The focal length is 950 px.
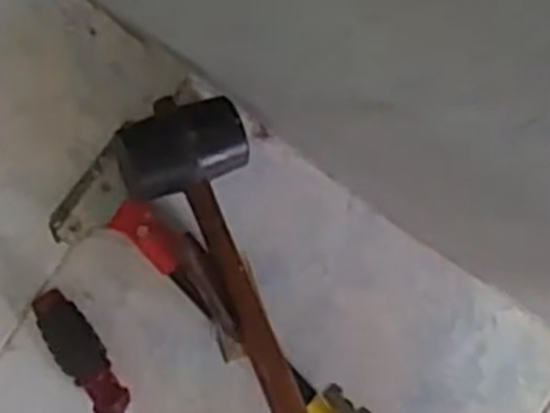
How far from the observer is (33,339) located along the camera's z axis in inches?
27.44

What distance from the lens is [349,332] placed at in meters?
0.739

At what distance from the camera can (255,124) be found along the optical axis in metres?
0.738

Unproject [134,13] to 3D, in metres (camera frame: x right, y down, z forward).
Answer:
(-0.105, -0.144, 0.718)

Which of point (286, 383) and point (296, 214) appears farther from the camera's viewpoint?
point (296, 214)

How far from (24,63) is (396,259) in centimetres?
32.1

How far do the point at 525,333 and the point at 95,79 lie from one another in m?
0.403

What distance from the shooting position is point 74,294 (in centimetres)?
69.7

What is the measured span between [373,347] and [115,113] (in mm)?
268

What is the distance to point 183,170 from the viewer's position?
669 millimetres

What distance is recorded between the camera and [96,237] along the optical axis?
69.5 centimetres

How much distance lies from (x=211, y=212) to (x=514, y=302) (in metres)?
0.272

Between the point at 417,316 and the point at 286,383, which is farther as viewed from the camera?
the point at 417,316

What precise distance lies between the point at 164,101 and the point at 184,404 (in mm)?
228

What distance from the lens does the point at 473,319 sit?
77.6 cm

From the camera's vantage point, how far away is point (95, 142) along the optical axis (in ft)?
2.352

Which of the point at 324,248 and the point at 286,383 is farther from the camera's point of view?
the point at 324,248

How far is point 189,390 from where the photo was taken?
714mm

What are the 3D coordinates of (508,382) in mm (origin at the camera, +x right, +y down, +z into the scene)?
(191, 145, 782)

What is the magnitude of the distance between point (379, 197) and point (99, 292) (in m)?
0.230

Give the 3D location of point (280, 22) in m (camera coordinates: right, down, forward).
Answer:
(0.004, -0.137, 0.724)
